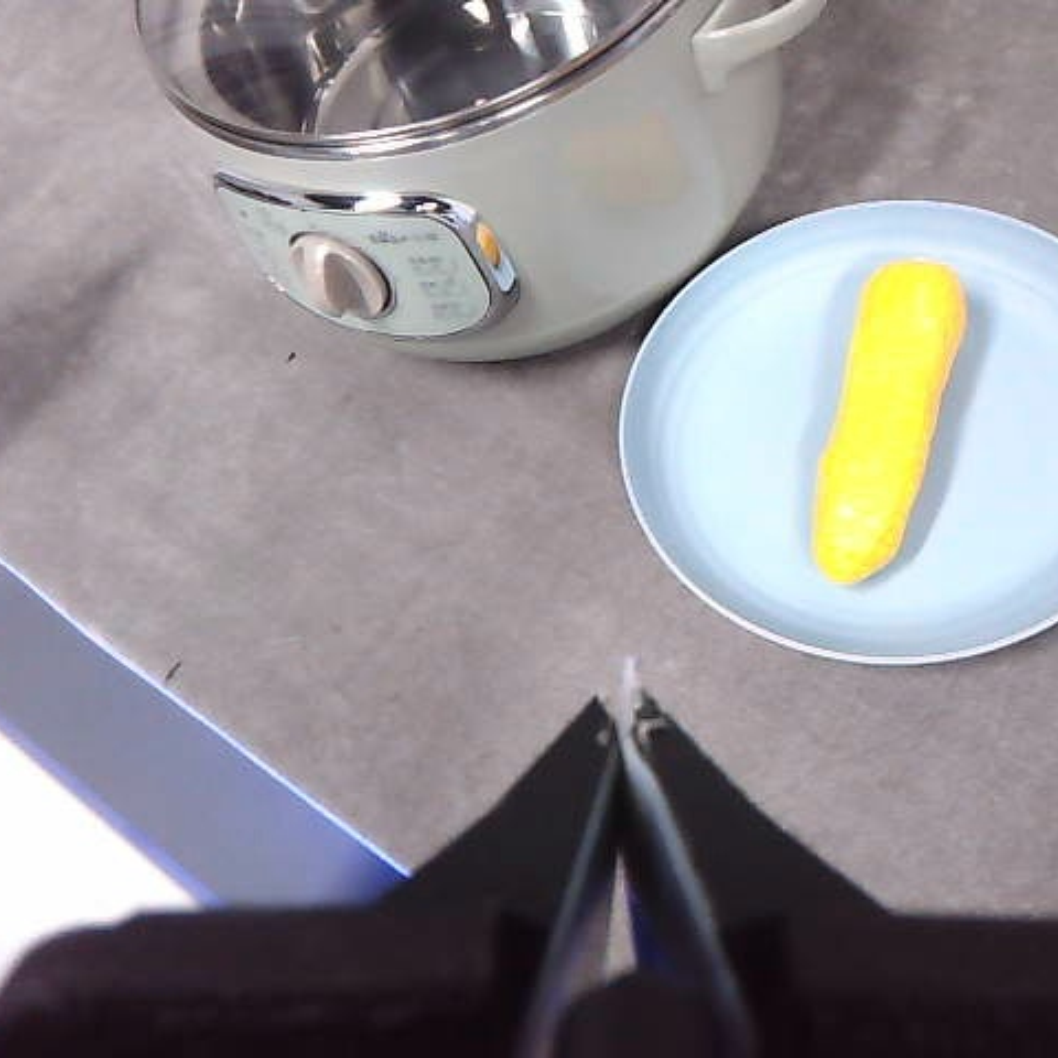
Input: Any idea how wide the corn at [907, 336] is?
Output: about 3.3 cm
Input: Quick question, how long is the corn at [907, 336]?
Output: about 12.8 cm
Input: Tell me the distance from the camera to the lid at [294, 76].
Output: about 42.9 cm
